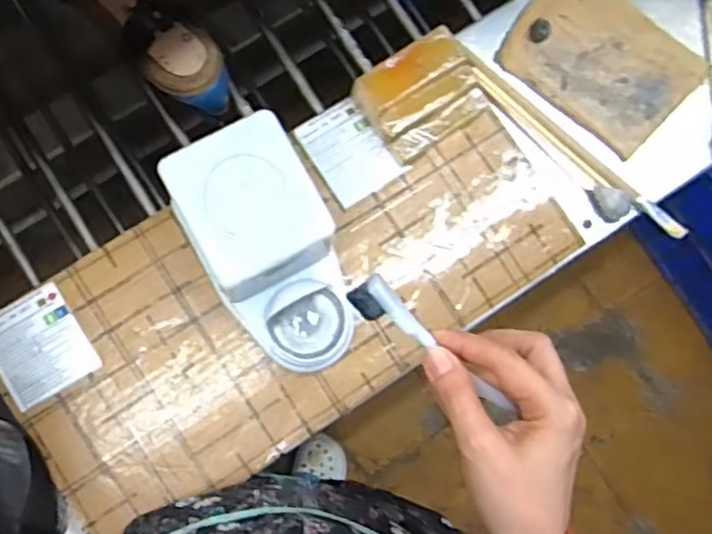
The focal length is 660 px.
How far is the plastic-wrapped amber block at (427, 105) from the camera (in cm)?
58.9
